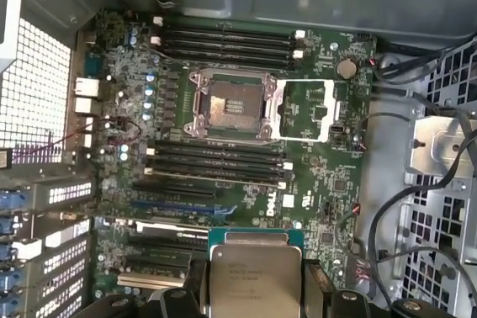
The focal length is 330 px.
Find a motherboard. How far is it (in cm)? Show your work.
Location: (231, 119)
Edges: (93, 152), (359, 174)
Apparent span = √((359 − 93)² + (174 − 152)²) = 267 px
Actual span ≈ 28.9 cm
Distance = focal length × actual span ÷ apparent span = 330 × 28.9 ÷ 267 = 35.7 cm
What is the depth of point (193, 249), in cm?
35.6
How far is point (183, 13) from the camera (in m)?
0.349
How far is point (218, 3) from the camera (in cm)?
32.6
